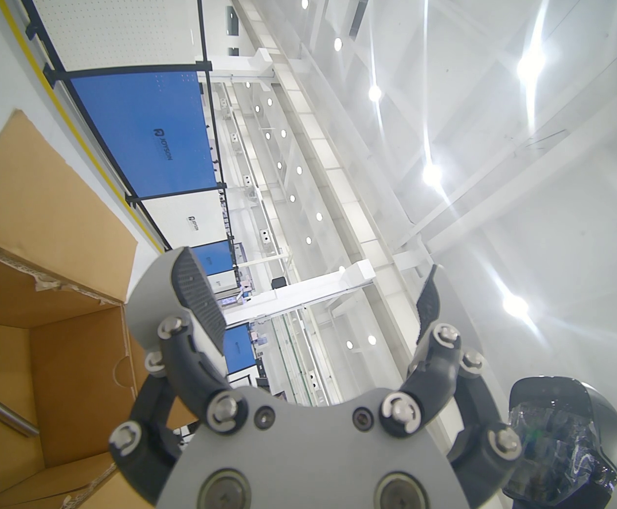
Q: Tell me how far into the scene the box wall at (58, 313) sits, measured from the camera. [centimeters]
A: about 33.9cm
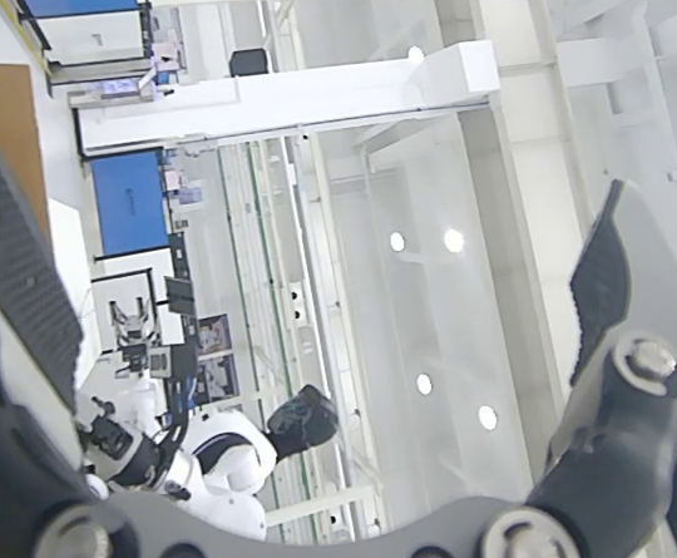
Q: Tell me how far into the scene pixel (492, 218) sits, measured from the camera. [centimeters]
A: about 574.7cm
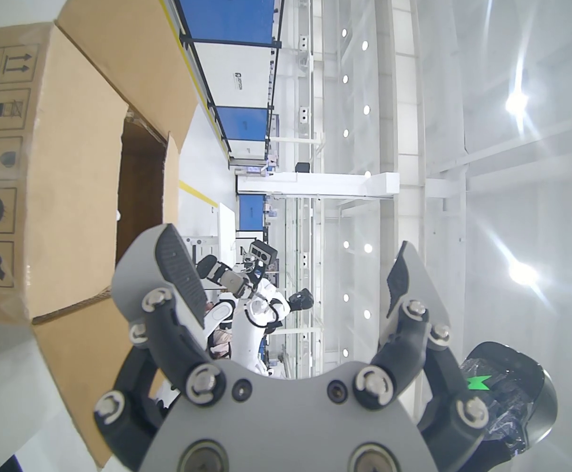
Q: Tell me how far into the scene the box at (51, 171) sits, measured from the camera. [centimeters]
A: about 16.4cm
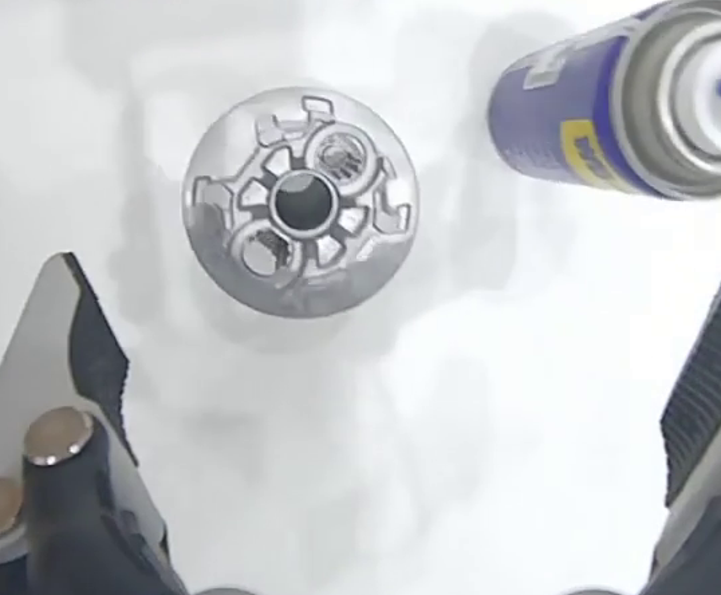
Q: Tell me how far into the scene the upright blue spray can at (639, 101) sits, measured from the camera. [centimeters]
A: about 12.2cm
